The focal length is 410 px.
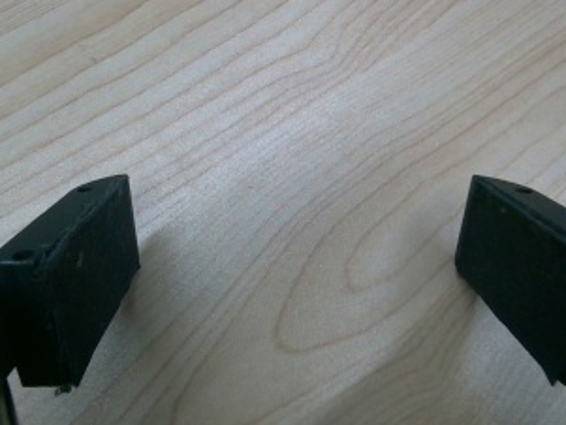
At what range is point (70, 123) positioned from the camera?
0.382 feet

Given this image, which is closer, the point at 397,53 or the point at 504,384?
the point at 504,384

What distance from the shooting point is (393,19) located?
13.8cm

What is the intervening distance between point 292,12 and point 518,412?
0.13 meters

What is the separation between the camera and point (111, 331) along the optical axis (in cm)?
9.4

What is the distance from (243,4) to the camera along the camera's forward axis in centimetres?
13.8

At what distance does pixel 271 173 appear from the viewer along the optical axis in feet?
0.37

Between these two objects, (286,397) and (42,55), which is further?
(42,55)

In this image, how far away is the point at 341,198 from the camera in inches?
4.32

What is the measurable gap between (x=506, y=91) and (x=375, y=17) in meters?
0.05

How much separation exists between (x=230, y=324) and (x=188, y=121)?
0.195 feet

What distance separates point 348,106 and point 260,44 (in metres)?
0.04

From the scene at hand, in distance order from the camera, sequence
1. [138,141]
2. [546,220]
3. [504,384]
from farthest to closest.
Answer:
[138,141]
[504,384]
[546,220]

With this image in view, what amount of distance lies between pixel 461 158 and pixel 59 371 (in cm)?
10.8

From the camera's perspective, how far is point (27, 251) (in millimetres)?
61

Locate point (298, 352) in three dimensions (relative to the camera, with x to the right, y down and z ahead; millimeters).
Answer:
(3, 32, 94)

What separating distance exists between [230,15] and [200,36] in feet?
0.04

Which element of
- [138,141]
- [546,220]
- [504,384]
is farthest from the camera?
[138,141]

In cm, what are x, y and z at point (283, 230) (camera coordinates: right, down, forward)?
(0.0, 0.5, 10.6)

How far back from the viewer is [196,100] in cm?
12.1

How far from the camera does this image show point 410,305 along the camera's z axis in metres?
0.10

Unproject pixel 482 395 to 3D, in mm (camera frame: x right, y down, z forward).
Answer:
(44, 41, 91)

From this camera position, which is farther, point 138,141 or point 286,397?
point 138,141
